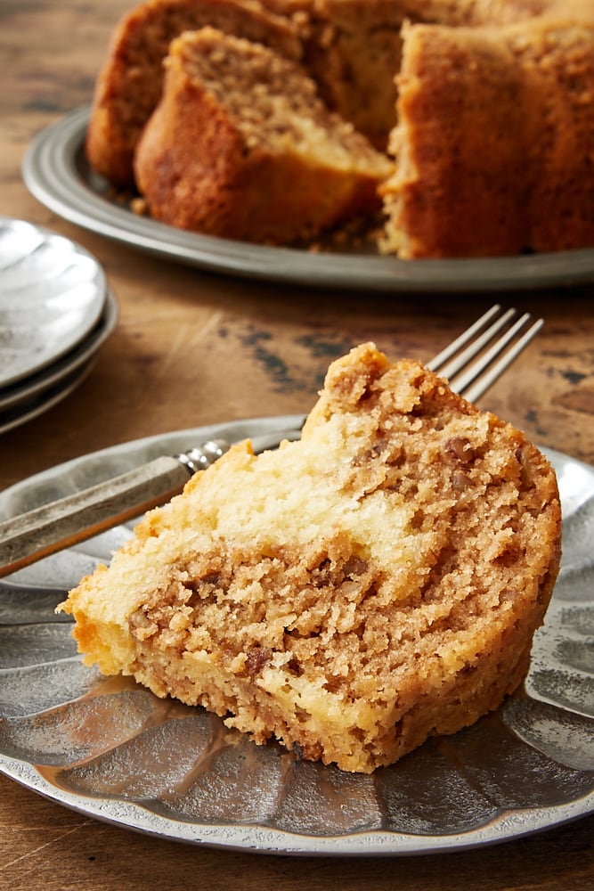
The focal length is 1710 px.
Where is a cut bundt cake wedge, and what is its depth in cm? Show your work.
Position in the image: (340, 572)
Opposite edges: (87, 661), (554, 494)
Apparent size = sqrt((554 - 87)^2 + (661 - 494)^2) = 496 px
Real size ≈ 9.1 cm
Distance from the camera = focal length * real size / apparent size = 1710 * 9.1 / 496 = 31.4 cm
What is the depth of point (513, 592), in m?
0.308
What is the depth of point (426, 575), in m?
0.311
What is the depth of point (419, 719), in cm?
29.8
